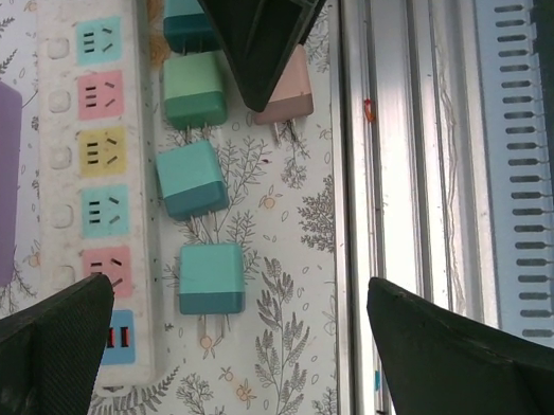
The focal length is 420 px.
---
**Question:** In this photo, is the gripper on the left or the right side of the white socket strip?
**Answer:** right

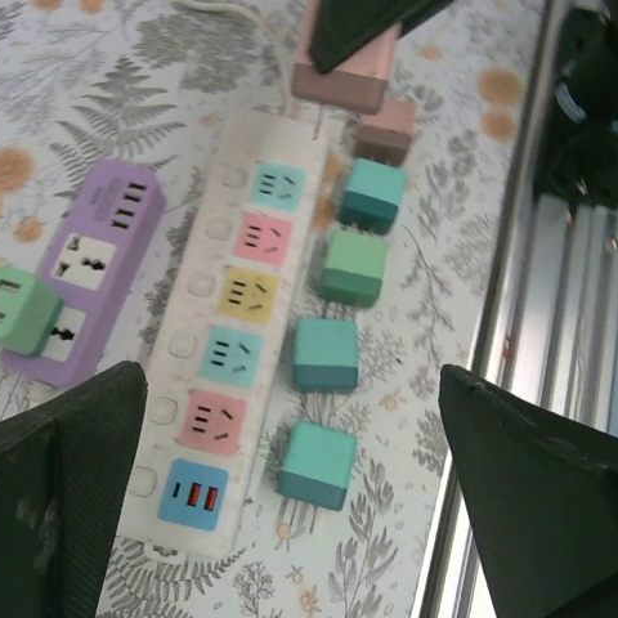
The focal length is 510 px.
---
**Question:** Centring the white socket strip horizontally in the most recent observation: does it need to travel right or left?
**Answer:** right

